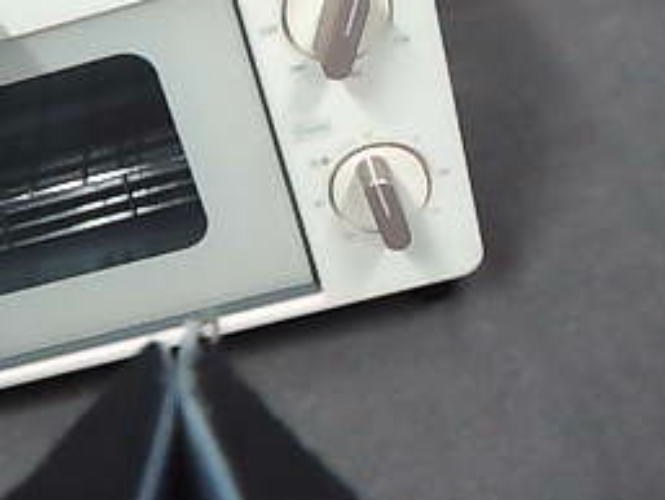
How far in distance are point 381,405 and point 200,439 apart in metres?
0.356

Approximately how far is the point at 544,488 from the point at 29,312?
0.201 meters

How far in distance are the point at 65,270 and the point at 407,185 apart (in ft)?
0.443

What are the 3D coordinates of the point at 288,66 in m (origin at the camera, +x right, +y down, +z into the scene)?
(-0.015, -0.064, 0.402)

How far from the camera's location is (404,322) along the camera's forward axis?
0.492m

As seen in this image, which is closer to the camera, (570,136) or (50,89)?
(50,89)

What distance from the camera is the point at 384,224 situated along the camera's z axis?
0.440m

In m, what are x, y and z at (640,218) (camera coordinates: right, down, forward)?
(0.129, -0.014, 0.516)

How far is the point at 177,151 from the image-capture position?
42.1 cm

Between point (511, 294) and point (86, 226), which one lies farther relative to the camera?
point (511, 294)

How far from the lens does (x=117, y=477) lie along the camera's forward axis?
96 mm

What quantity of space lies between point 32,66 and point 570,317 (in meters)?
0.231

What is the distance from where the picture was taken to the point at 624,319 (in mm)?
472

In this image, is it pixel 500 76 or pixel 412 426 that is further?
pixel 500 76

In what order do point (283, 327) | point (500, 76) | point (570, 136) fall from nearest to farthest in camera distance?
point (283, 327)
point (570, 136)
point (500, 76)

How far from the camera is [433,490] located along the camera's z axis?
0.424 m

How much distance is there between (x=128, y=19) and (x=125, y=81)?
0.025 meters

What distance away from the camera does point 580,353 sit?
1.514 feet

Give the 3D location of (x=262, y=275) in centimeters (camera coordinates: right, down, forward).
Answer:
(-2.7, 1.0, 46.1)

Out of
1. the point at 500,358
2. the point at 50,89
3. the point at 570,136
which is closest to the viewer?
the point at 50,89

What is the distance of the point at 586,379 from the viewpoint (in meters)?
0.452

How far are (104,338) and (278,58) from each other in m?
0.142

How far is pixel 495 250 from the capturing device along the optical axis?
1.702 ft
